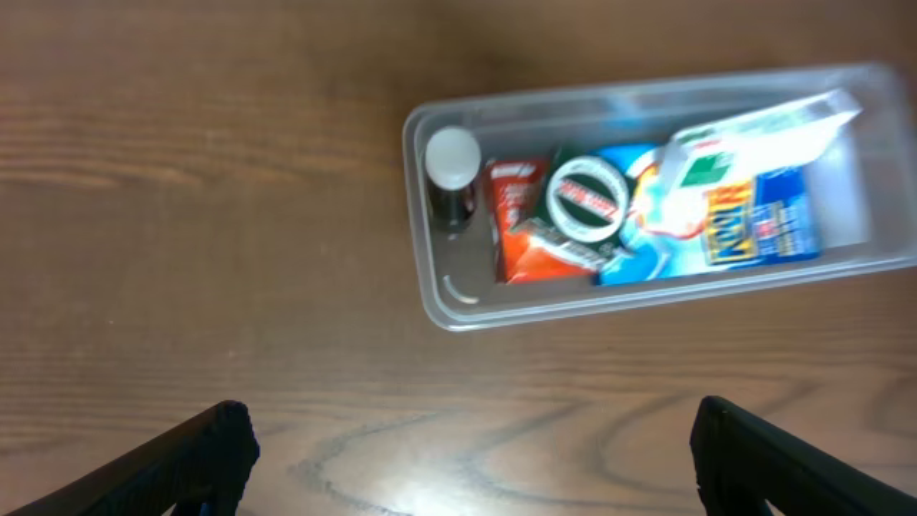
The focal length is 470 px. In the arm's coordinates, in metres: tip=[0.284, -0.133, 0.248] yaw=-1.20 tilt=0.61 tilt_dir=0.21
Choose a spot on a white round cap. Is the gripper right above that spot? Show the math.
White round cap: pixel (453, 149)
Going straight down, the gripper lands at: (424, 353)
Error right in the picture ≈ 0.010 m
Error up in the picture ≈ 0.112 m
Picture right, in the arm's axes = (cos(yaw), sin(yaw)) = (cos(-1.20), sin(-1.20)) = (0.362, -0.932)
Picture up, in the arm's axes = (-sin(yaw), cos(yaw)) = (0.932, 0.362)
Move = error right × picture right + error up × picture up = 0.010 × (0.362, -0.932) + 0.112 × (0.932, 0.362) = (0.108, 0.031) m
Goal = tip + move = (0.284, -0.133) + (0.108, 0.031) = (0.392, -0.102) m
Length of the move = √(0.108² + 0.031²) = 0.112 m
Lined up (within 0.02 m)? 0.112 ≥ 0.02, so no
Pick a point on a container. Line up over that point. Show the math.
Container: pixel (861, 181)
Going straight down, the gripper lands at: (424, 353)
Error right in the picture ≈ 0.294 m
Error up in the picture ≈ 0.119 m
Picture right, in the arm's axes = (cos(yaw), sin(yaw)) = (cos(-1.20), sin(-1.20)) = (0.362, -0.932)
Picture up, in the arm's axes = (-sin(yaw), cos(yaw)) = (0.932, 0.362)
Move = error right × picture right + error up × picture up = 0.294 × (0.362, -0.932) + 0.119 × (0.932, 0.362) = (0.217, -0.231) m
Goal = tip + move = (0.284, -0.133) + (0.217, -0.231) = (0.501, -0.364) m
Length of the move = √(0.217² + (-0.231)²) = 0.317 m
Lined up to begin with (within 0.02 m)? 0.317 ≥ 0.02, so no
